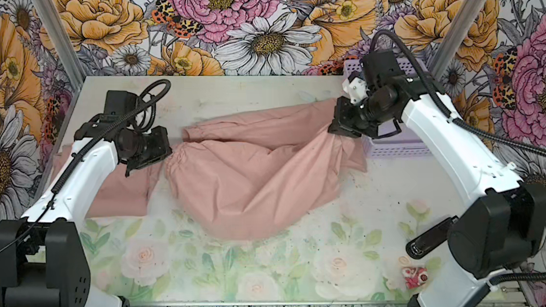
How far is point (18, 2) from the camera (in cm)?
94.4
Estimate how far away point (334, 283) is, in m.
0.831
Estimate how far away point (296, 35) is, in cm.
114.8
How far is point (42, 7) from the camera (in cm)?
102.4
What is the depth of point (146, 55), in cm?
120.7
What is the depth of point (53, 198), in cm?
48.5
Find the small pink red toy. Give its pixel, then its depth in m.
(414, 278), 0.797 m
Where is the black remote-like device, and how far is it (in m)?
(415, 248), 0.870 m
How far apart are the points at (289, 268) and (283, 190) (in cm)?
18.7
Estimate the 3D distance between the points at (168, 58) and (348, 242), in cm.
77.3
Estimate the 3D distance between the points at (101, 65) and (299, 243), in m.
0.854
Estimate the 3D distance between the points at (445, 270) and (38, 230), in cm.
59.9
